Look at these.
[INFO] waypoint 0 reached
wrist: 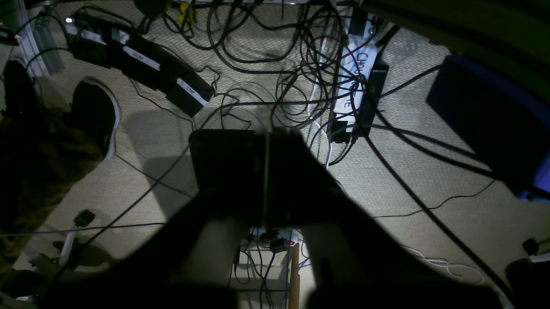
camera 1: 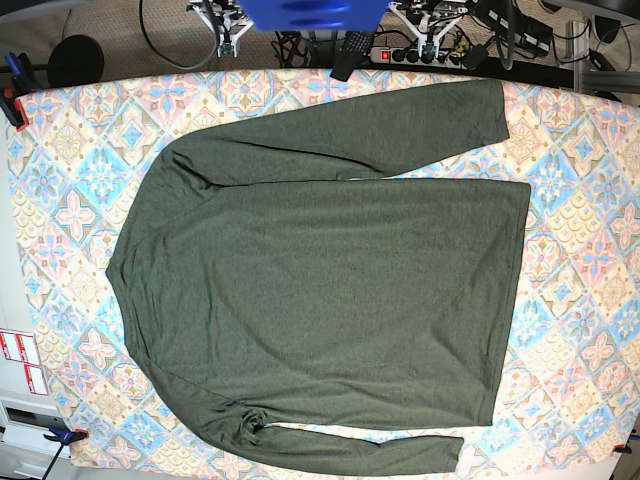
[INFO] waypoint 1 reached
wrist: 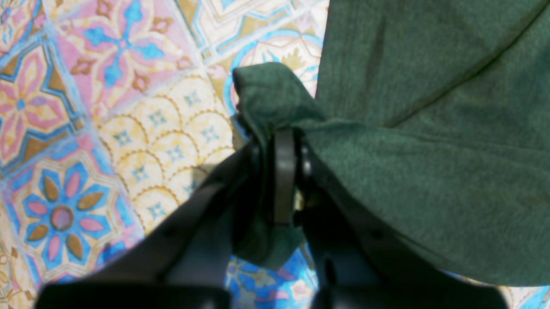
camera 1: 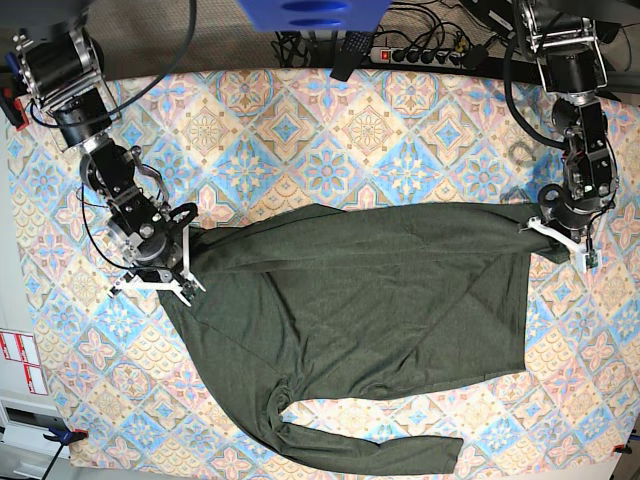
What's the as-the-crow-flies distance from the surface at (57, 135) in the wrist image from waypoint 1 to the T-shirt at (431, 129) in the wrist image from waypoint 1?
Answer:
0.263 metres
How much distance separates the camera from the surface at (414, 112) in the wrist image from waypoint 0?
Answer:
0.744 metres
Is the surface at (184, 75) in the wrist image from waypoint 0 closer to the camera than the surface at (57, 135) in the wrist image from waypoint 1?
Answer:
no
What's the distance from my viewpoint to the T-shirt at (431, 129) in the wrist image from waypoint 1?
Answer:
0.157 metres
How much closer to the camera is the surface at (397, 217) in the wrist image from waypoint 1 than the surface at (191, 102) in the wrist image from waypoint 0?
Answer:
0.573 metres
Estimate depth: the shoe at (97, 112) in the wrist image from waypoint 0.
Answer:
0.769 metres
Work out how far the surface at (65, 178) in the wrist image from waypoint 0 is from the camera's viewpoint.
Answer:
0.654 metres
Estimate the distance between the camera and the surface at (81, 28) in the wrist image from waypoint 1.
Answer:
0.177 metres
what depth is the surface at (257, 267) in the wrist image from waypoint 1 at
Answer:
0.161 metres
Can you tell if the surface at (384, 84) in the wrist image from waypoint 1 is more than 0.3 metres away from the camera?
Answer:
no
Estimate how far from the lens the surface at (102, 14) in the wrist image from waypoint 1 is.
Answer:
0.177 metres
